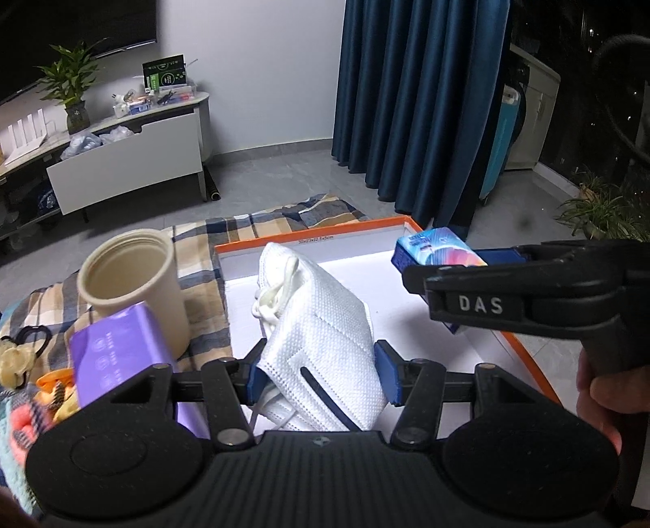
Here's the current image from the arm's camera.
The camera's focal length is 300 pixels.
(1) What's the depth to the spot at (187, 163) (m)? Reply in plain English.
Solution: Approximately 0.966m.
(2) Need the camera-distance difference: the spot at (391, 224) minus the spot at (360, 408). (Unit: m) Reply in plain English.
Solution: Estimated 0.221m.
(3) how far away is the spot at (360, 408) from the spot at (245, 95)
(Unit: m) Reply in plain English.
Solution: Best guess: 1.577m.
(4) When you look at this picture and think about how far things are from the camera, which would you say is nearer, the spot at (144, 234) or the spot at (245, 95)? Reply in plain English.
Solution: That's the spot at (144, 234).
(5) How far away from the viewer does the spot at (300, 170) sit (m)? Reply in plain English.
Solution: About 1.466m from the camera.
(6) Camera distance of the spot at (319, 18) (m)? Reply in plain English.
Solution: Estimated at 1.100m.
